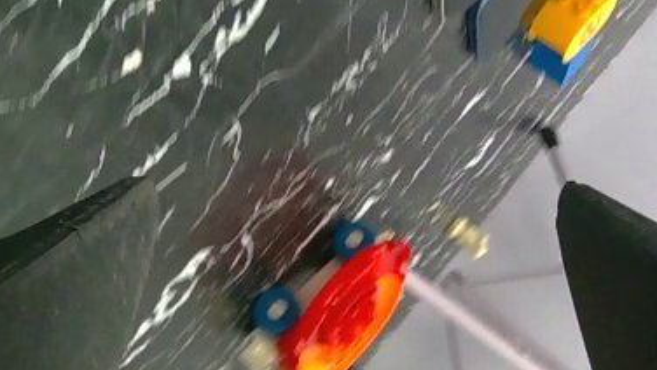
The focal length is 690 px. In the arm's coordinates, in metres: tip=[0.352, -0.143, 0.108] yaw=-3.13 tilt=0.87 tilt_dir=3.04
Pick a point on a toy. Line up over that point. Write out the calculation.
Toy: at (317, 323)
Going straight down, the gripper lands at: (118, 13)
Error right in the picture ≈ 0.020 m
Error up in the picture ≈ -0.223 m
Picture right, in the arm's axes = (cos(yaw), sin(yaw)) = (cos(-3.13), sin(-3.13)) = (-1.000, -0.012)
Picture up, in the arm's axes = (-sin(yaw), cos(yaw)) = (0.012, -1.000)
Move = error right × picture right + error up × picture up = 0.020 × (-1.000, -0.012) + (-0.223) × (0.012, -1.000) = (-0.023, 0.223) m
New position = tip + move = (0.352, -0.143) + (-0.023, 0.223) = (0.329, 0.080) m
Length of the move = √((-0.023)² + 0.223²) = 0.224 m
Already lined up (within 0.02 m)? 0.224 ≥ 0.02, so no
